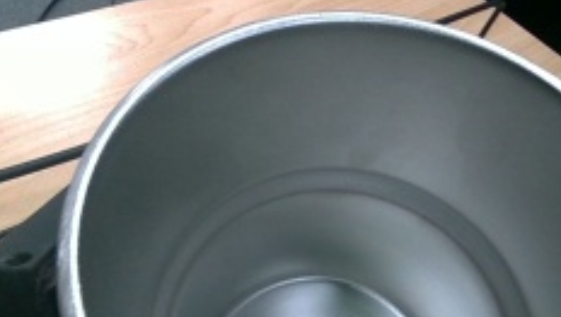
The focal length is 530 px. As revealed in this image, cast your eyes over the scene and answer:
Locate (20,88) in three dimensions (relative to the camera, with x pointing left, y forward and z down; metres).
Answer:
(0.162, 0.350, -0.043)

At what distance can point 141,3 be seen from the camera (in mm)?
427

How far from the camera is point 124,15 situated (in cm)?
41.4

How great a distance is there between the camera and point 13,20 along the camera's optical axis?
136.9 cm

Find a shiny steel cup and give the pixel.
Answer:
(366, 269)

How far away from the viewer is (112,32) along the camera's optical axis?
39.9 cm

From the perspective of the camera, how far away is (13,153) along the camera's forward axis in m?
0.316

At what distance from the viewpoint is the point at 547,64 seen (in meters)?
0.467

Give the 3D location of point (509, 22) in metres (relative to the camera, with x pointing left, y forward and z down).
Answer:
(-0.223, 0.501, -0.132)

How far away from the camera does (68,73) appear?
36.5 cm

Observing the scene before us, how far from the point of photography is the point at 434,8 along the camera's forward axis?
49.2 centimetres
